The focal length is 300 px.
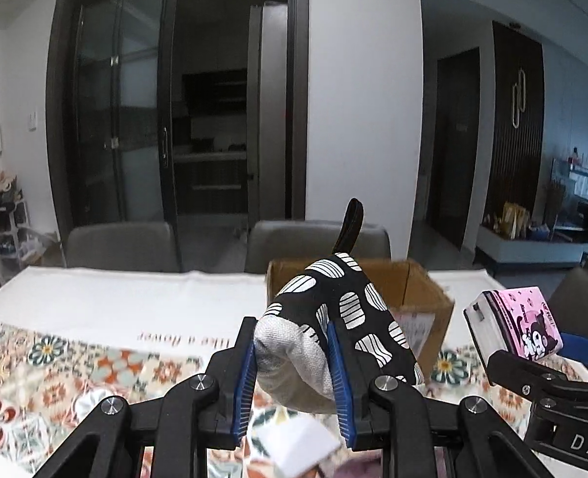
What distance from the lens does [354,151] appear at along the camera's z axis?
4.581ft

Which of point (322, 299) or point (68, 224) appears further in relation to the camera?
point (68, 224)

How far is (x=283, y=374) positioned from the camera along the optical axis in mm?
108

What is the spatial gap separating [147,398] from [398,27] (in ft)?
5.523

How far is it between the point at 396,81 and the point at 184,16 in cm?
287.4

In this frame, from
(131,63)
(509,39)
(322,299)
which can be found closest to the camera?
(322,299)

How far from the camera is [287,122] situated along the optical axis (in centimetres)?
140.2

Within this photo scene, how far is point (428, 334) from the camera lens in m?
0.336

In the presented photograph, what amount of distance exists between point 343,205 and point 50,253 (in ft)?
5.751

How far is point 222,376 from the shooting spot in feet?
0.264

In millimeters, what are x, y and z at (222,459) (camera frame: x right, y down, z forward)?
(-84, 256, 276)

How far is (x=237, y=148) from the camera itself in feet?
11.075

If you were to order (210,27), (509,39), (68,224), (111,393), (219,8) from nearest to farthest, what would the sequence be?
(111,393)
(68,224)
(509,39)
(219,8)
(210,27)

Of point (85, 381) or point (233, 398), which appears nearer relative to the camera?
point (233, 398)

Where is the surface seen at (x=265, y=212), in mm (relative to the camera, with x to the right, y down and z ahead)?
(-159, -153, 1699)

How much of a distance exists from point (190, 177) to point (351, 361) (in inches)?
137.54

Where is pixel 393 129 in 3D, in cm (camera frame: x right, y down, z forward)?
(48.7, -53.9, 135.5)

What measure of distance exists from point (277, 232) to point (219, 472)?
0.574m

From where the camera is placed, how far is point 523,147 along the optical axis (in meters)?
2.040

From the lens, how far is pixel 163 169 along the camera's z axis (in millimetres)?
1479

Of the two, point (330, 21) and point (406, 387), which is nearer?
point (406, 387)

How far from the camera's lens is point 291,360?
3.92 inches

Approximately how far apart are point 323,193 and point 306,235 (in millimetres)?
753
